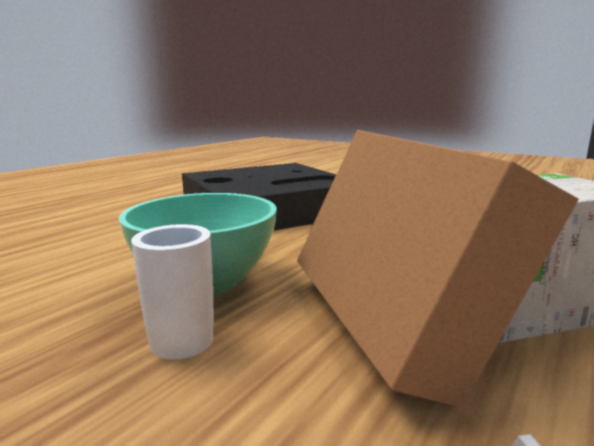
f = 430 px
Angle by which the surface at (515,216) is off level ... 90 deg
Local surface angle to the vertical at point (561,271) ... 0 deg
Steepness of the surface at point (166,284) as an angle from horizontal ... 89 deg
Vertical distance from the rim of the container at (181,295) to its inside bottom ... 5.1 cm
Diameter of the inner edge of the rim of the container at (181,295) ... 2.8 cm
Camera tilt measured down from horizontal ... 17 deg
